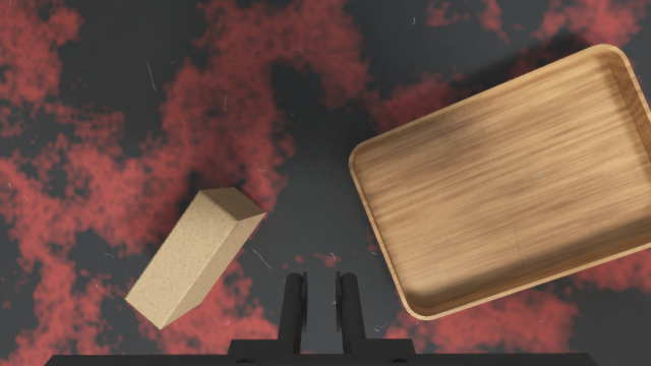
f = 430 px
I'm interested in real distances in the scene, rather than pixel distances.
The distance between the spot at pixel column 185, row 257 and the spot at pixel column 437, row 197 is 11.6 cm.
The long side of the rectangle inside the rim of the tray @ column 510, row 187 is 11.9 cm.
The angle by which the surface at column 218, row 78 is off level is 0°.
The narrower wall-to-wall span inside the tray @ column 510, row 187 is 8.2 cm.
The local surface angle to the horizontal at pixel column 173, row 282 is 0°.
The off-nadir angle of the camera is 10°.
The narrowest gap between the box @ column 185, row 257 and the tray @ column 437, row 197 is 4.8 cm.
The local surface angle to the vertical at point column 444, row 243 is 90°.
